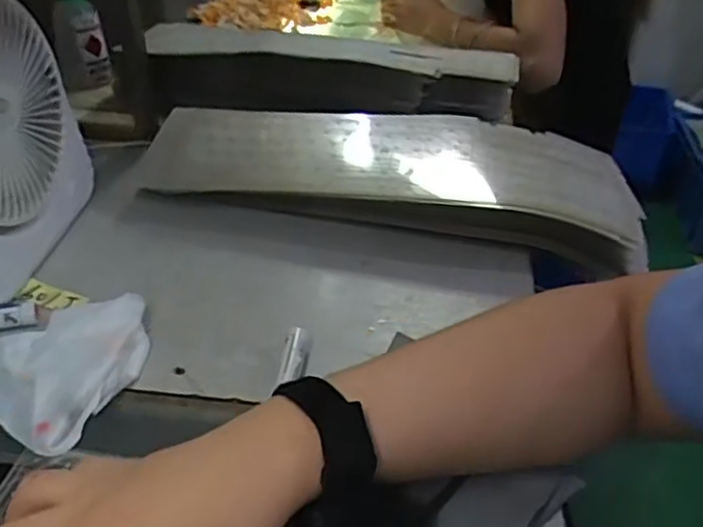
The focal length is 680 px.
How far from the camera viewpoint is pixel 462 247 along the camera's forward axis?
566 millimetres

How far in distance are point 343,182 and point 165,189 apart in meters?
0.161

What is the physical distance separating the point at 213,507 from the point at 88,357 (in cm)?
18.5

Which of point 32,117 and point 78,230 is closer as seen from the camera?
point 32,117

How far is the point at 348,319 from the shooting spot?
0.503 metres

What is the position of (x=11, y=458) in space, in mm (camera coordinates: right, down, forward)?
(-196, 112, 396)

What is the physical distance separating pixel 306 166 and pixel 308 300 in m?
0.137

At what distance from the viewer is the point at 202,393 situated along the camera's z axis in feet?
1.449

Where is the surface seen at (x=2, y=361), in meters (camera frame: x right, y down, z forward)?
(-0.228, 0.064, 0.447)

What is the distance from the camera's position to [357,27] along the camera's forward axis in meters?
1.169

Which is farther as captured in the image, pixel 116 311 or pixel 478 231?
pixel 478 231

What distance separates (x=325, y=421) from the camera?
316 millimetres

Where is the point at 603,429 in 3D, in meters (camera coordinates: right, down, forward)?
(0.139, 0.091, 0.372)

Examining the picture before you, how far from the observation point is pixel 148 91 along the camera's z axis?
785mm

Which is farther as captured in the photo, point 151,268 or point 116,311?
point 151,268

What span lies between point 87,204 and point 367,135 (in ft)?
0.857

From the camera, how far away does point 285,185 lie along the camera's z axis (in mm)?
570

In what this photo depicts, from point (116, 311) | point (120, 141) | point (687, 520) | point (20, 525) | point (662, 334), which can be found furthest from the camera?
point (687, 520)

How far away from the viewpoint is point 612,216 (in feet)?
1.864

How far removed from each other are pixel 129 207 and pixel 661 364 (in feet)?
1.489

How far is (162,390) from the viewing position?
1.455 feet

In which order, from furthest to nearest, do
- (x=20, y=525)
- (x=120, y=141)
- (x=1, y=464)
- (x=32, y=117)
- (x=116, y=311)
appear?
(x=120, y=141) → (x=32, y=117) → (x=116, y=311) → (x=1, y=464) → (x=20, y=525)

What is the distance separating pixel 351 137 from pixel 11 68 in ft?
0.918
